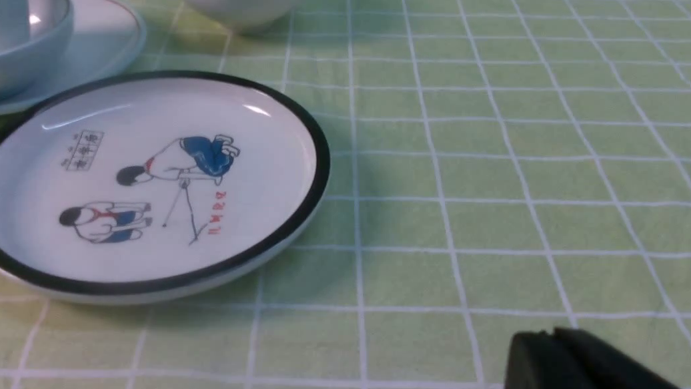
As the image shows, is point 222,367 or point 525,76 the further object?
point 525,76

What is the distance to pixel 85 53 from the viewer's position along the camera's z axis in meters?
0.42

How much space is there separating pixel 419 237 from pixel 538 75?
19.0cm

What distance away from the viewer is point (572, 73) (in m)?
0.44

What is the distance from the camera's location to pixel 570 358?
0.10 metres

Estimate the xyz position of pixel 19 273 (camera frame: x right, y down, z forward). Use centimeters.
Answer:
(-13.9, 3.4, 25.4)

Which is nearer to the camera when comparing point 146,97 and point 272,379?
point 272,379

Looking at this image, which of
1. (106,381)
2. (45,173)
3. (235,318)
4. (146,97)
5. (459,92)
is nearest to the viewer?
(106,381)

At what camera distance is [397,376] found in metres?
0.25

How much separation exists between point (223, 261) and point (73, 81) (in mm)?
195

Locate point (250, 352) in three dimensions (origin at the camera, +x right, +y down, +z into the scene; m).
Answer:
(-0.040, 0.067, 0.254)

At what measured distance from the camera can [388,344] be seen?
259 mm

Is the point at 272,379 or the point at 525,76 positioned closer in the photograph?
the point at 272,379

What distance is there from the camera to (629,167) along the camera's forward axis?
0.36m

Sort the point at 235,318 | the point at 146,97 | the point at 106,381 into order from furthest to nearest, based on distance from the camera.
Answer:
the point at 146,97 → the point at 235,318 → the point at 106,381

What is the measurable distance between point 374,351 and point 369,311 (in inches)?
0.85

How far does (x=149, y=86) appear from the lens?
0.38 metres

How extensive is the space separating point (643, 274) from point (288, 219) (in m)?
0.17

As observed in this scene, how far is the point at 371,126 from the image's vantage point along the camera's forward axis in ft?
1.26

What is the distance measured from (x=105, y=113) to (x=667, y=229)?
1.067 ft

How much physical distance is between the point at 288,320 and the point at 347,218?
7.2 cm

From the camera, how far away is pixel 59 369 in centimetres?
24.5

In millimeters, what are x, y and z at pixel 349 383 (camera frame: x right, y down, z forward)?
(2, 77, 244)
